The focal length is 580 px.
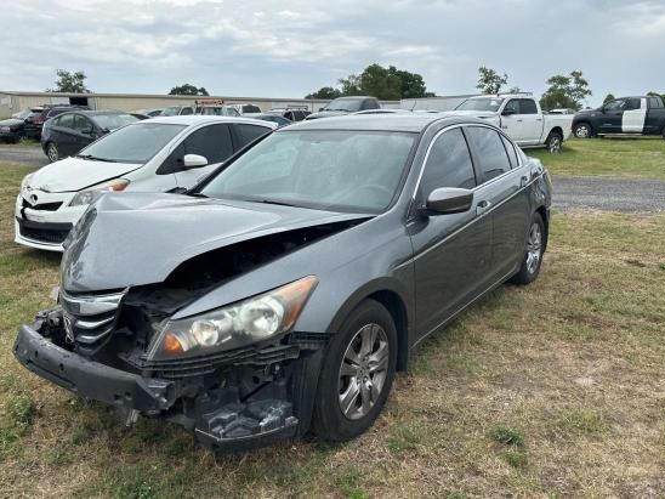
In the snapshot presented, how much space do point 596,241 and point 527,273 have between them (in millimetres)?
2275

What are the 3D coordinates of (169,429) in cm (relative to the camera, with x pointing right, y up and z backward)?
(-85, -94, -304)

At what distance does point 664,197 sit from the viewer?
34.3 feet

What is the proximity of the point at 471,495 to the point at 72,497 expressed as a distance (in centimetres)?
177

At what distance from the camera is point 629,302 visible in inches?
193

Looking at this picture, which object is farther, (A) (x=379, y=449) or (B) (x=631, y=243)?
(B) (x=631, y=243)

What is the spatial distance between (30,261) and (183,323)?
15.1 ft

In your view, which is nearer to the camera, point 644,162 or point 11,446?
point 11,446

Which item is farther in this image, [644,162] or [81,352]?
[644,162]

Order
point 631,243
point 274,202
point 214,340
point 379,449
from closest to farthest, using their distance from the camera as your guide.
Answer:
point 214,340 < point 379,449 < point 274,202 < point 631,243

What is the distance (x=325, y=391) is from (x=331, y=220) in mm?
881

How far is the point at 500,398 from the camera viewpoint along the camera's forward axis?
341cm

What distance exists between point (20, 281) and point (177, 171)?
1.99 meters

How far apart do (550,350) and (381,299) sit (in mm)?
1668

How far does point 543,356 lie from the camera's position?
3979 mm

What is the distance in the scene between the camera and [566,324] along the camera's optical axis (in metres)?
4.52

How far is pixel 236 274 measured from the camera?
2.65 metres

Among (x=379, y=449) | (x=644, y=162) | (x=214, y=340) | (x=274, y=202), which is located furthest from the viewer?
(x=644, y=162)

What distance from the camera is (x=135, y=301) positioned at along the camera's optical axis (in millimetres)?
2612

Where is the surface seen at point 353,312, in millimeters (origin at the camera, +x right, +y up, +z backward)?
(101, -301, -2774)

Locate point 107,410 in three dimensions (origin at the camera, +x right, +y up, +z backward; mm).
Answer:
(-1236, -886, -3190)

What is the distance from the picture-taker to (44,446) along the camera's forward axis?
9.66 feet

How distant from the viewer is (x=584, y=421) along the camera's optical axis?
3.14m
